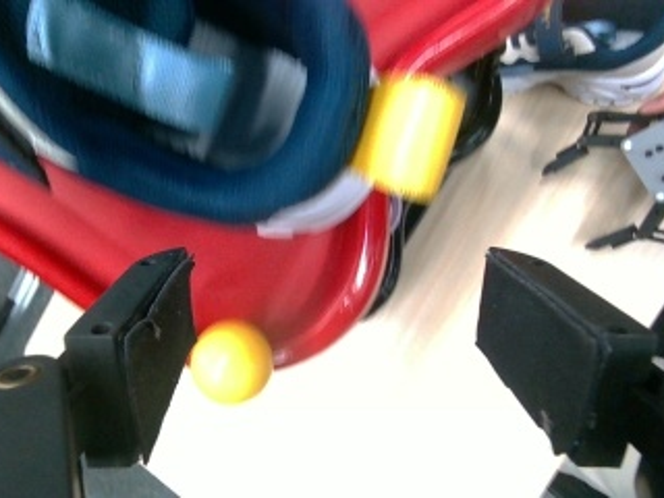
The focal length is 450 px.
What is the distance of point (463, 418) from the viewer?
1.562 ft

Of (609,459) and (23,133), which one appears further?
(23,133)

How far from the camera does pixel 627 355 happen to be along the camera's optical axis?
0.07 metres

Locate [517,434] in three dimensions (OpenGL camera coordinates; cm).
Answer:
(18.5, -18.6, -46.7)

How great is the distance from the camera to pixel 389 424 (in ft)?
1.60

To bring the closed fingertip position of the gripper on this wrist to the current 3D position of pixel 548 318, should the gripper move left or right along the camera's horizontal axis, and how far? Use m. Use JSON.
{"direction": "right", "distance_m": 0.036}

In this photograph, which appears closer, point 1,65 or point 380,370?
point 1,65

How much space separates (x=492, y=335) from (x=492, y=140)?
0.43 m

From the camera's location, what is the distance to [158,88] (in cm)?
12.6

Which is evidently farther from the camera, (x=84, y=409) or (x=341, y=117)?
(x=341, y=117)

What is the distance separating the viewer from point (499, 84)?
1.281 feet

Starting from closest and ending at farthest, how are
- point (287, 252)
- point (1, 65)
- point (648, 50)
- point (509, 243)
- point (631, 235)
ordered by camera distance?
point (1, 65)
point (287, 252)
point (648, 50)
point (631, 235)
point (509, 243)

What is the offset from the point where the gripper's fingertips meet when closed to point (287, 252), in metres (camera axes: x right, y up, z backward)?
(-0.018, 0.005, -0.067)

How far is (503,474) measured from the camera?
0.47 m

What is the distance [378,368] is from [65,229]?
1.274ft

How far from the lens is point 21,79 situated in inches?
4.67

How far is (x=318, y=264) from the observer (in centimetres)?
18.5

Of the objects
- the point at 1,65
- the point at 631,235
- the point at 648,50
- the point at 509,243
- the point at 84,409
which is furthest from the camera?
the point at 509,243

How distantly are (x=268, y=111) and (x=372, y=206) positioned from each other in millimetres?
57

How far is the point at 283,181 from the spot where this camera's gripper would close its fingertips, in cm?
4.3

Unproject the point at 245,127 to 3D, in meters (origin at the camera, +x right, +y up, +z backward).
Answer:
(-0.029, 0.041, -0.148)

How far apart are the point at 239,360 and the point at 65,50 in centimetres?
11.0

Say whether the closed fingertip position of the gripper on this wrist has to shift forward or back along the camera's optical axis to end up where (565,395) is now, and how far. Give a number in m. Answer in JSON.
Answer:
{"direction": "back", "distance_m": 0.038}

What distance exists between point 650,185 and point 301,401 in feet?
1.24

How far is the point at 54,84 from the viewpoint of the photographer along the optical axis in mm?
125

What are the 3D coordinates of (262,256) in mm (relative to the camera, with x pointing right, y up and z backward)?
(-28, -3, -178)

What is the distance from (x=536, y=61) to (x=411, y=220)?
189mm
